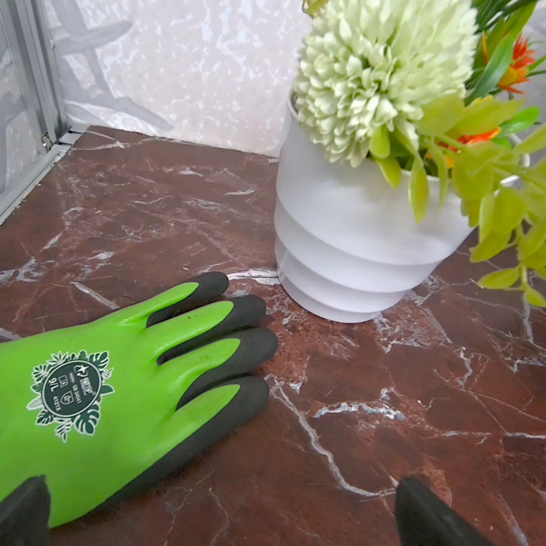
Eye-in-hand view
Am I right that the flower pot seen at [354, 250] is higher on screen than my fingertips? yes
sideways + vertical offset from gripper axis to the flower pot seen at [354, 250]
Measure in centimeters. 7.0 cm right and 2.8 cm up
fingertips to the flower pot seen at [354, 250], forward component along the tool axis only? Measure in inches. 4.5 in
